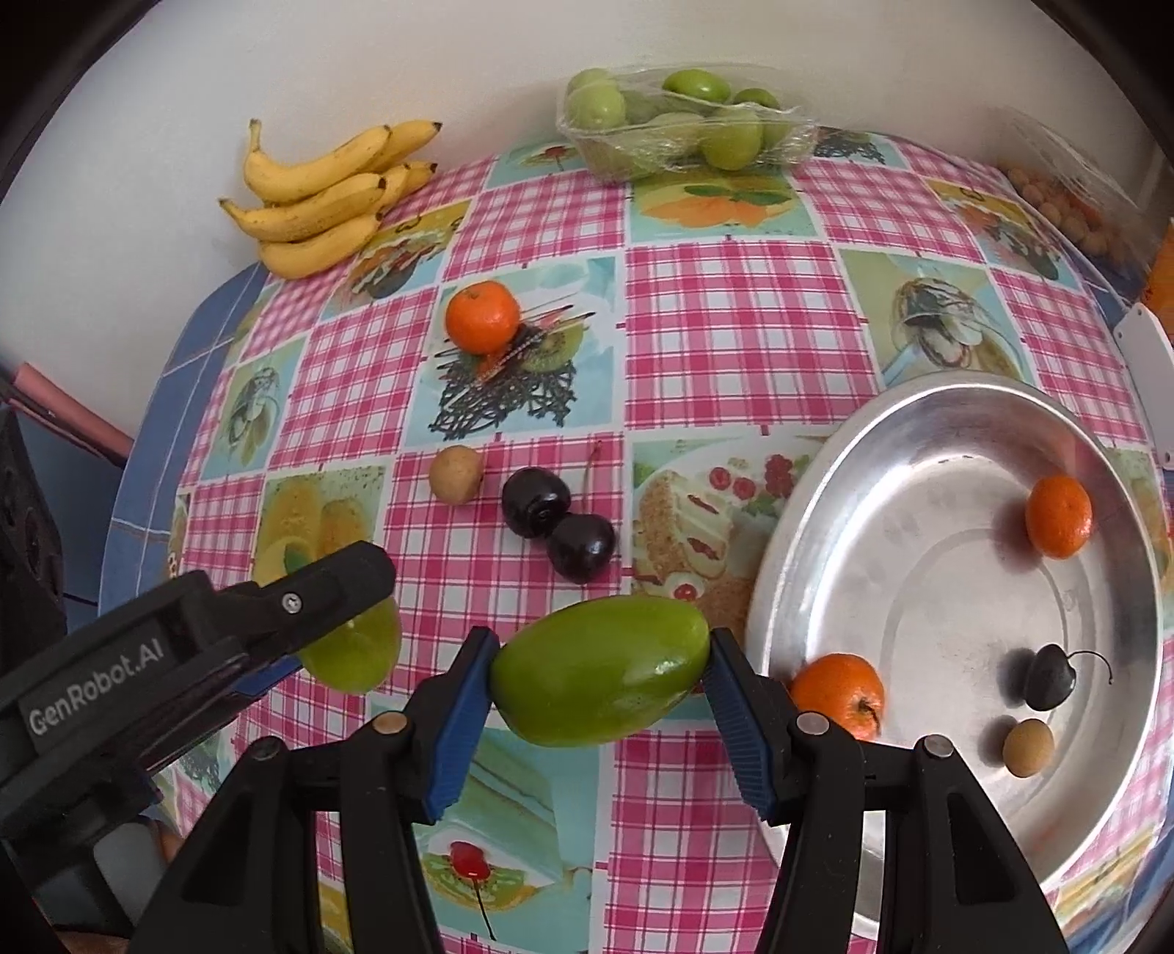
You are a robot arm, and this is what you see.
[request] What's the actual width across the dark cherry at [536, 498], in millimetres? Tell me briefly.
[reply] The dark cherry at [536, 498] measures 28 mm across.
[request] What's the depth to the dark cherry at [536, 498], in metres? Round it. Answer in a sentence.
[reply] Along the camera's viewing axis, the dark cherry at [536, 498] is 0.18 m out.
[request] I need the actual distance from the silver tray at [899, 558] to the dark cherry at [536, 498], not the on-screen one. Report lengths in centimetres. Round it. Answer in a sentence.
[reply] The segment joining the silver tray at [899, 558] and the dark cherry at [536, 498] has a length of 15 cm.
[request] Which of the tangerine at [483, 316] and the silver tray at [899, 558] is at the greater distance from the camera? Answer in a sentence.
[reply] Depth comparison of the tangerine at [483, 316] and the silver tray at [899, 558]: the farther is the tangerine.
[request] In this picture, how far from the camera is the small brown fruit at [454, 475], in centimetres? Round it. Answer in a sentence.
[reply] Measured from the camera, the small brown fruit at [454, 475] is 19 cm away.
